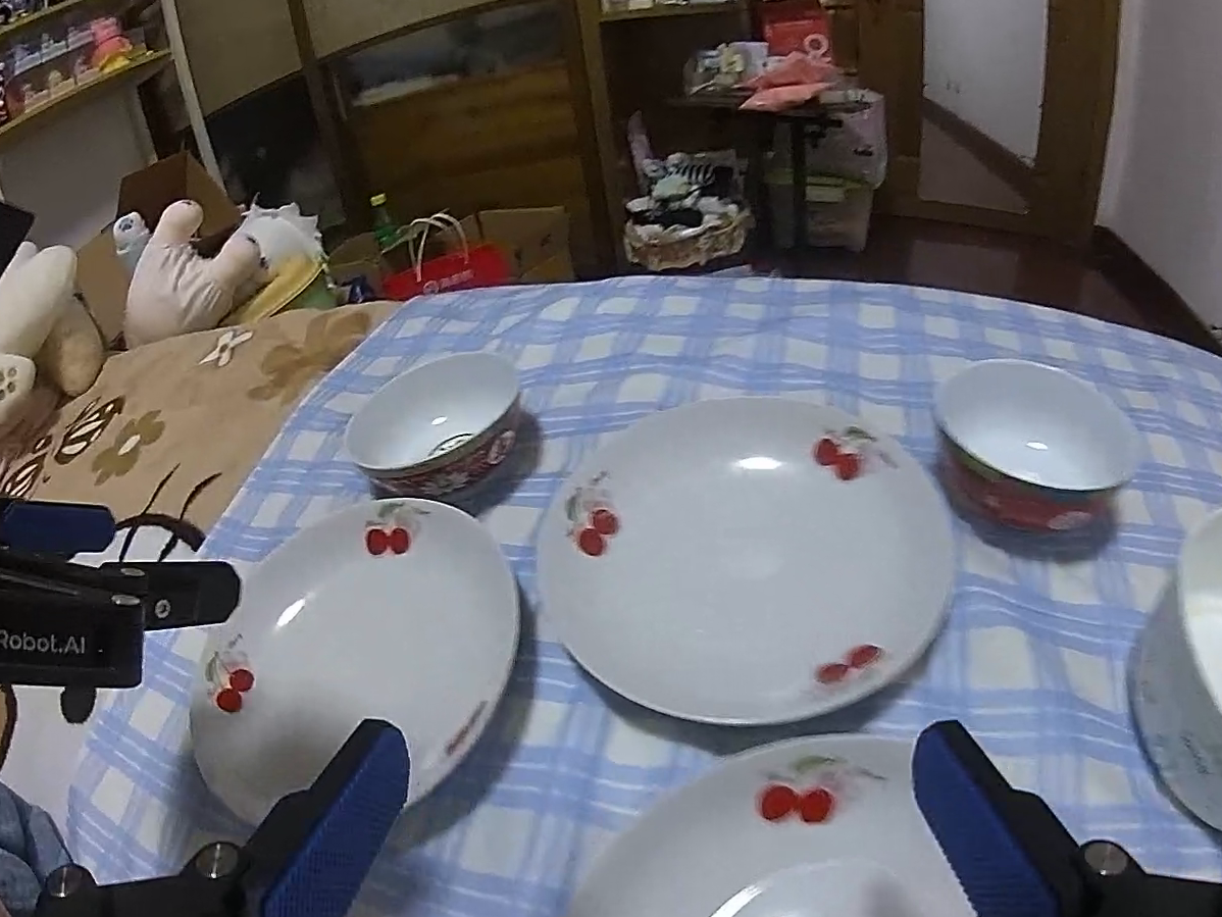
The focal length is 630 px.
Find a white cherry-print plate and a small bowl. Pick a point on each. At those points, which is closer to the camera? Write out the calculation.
White cherry-print plate: pixel (752, 559), depth ≈ 29.8 cm
Small bowl: pixel (446, 421), depth ≈ 39.2 cm
Depths: 29.8 < 39.2
Answer: white cherry-print plate
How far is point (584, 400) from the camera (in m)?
0.40
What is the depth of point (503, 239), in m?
1.23
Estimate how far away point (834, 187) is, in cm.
135.6
